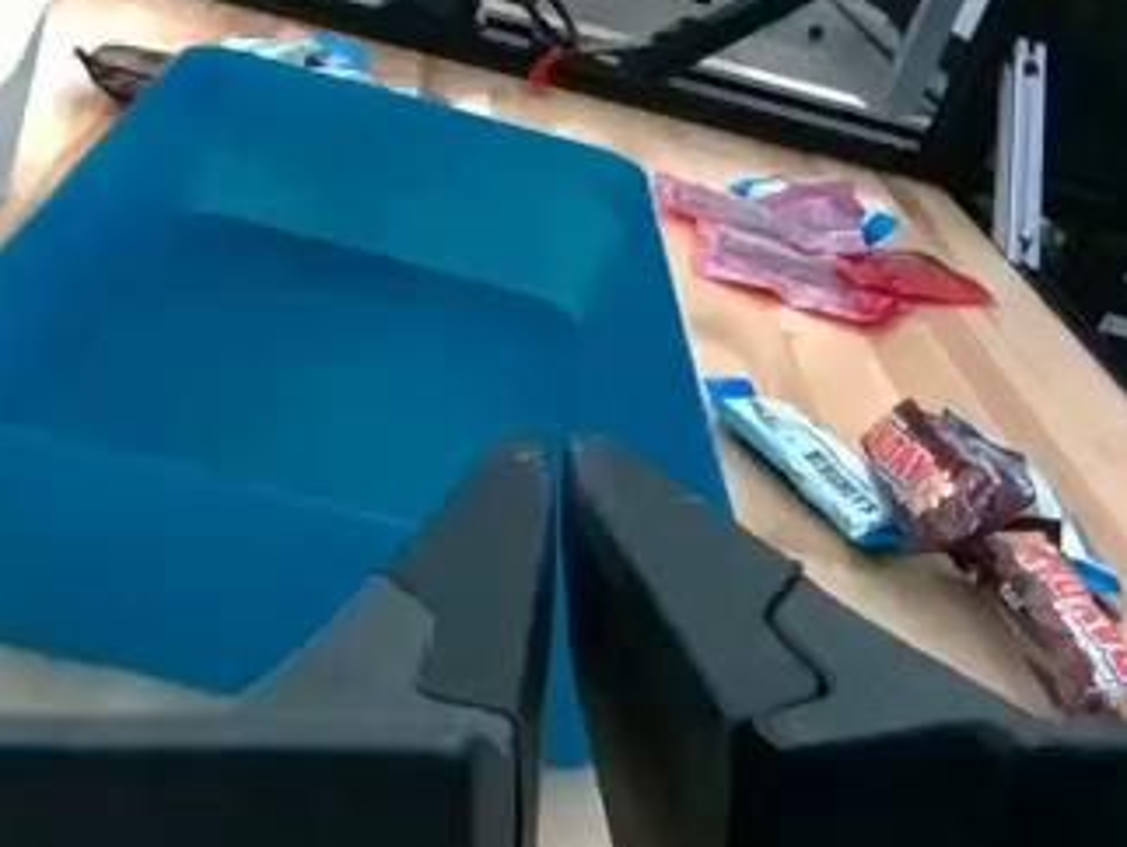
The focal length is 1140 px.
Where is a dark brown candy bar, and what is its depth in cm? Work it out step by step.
Position in the image: (1093, 673)
Endpoints: (1026, 656), (1098, 607)
Size in pixels = √((1098 − 1026)² + (656 − 607)²) = 87 px
Actual size ≈ 2.6 cm
Depth = focal length × actual size / size in pixels = 1140 × 2.6 / 87 = 34.1 cm
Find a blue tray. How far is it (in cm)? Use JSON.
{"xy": [330, 281], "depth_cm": 43.6}
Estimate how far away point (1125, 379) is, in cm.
56.0
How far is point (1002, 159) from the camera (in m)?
0.706
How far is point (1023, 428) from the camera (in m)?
0.486
